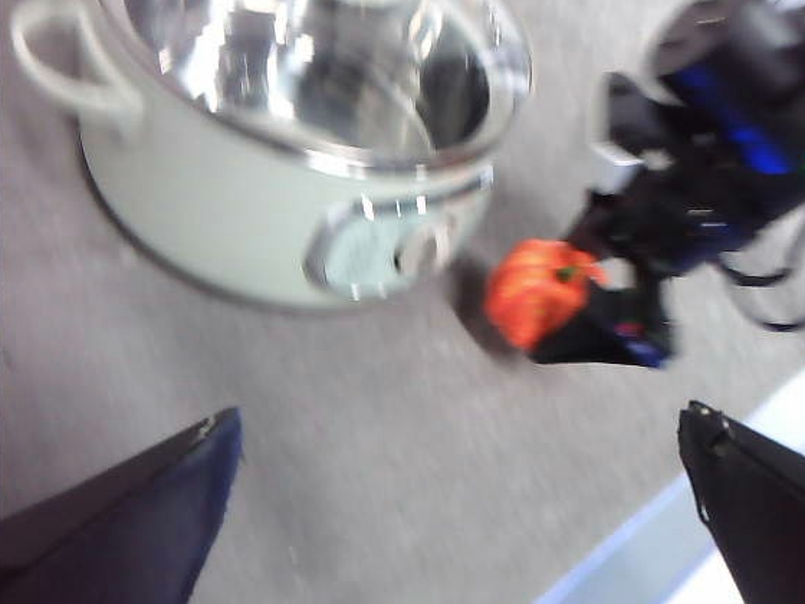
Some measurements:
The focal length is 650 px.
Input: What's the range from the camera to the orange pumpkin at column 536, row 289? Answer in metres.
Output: approximately 0.394 metres
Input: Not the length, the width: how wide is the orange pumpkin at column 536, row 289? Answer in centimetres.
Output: approximately 7.0 centimetres
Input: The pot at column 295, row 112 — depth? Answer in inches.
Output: approximately 19.2 inches
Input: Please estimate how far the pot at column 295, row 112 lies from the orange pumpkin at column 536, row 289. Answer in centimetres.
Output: approximately 23.5 centimetres
